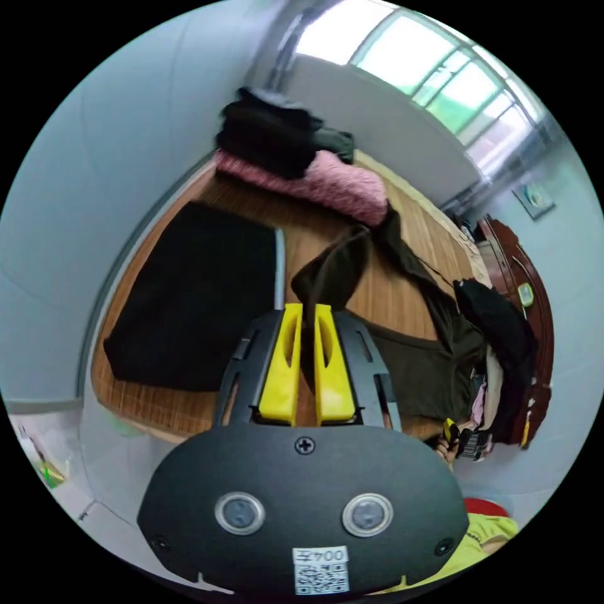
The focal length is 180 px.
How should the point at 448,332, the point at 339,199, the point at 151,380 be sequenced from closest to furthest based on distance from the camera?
the point at 151,380 < the point at 339,199 < the point at 448,332

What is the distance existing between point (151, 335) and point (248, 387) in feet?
0.857

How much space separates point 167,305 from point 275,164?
431 millimetres

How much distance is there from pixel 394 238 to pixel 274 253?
16.93 inches

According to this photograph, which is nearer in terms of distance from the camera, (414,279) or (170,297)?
(170,297)

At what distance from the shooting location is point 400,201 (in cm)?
84.3

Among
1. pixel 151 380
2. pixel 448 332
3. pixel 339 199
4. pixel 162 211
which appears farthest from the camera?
pixel 448 332

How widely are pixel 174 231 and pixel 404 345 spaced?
62.7 centimetres

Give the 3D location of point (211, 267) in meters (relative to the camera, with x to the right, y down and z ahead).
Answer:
(-0.161, -0.070, 0.284)

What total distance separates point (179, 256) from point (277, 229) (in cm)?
22.5

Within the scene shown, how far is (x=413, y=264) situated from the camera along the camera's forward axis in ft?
2.011

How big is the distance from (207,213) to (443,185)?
2472mm

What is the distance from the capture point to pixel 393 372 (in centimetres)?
43.1

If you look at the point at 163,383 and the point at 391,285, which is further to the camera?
the point at 391,285

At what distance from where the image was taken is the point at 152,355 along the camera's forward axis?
0.210 meters

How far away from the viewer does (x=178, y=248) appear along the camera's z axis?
254mm

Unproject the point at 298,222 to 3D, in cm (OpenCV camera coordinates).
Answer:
(-1.5, -24.9, 48.6)

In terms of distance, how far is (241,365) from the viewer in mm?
78

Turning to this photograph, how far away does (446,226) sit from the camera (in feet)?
3.593

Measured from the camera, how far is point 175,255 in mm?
250

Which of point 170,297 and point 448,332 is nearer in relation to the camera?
point 170,297

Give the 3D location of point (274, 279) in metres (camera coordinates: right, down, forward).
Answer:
(-0.055, -0.053, 0.332)

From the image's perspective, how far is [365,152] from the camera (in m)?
1.332
